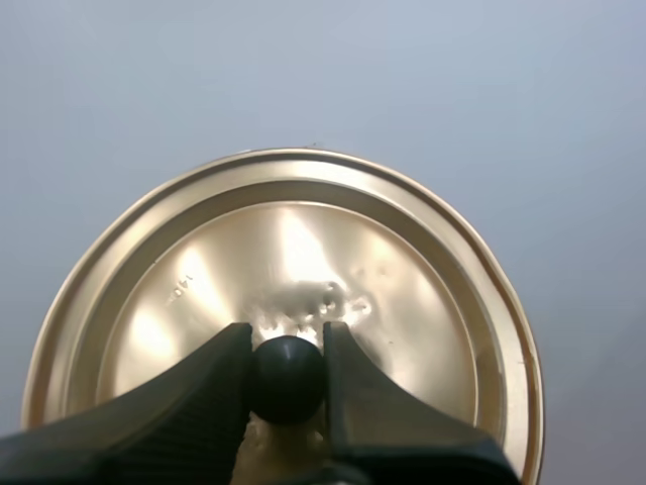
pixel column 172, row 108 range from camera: 10.9 inches
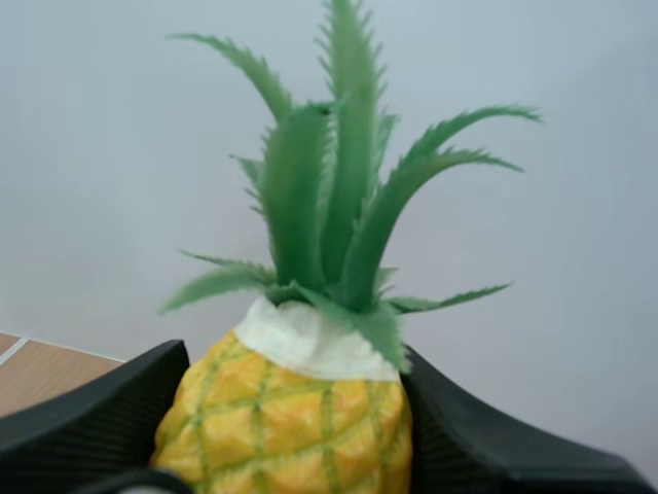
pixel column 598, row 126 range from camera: 8.5 inches
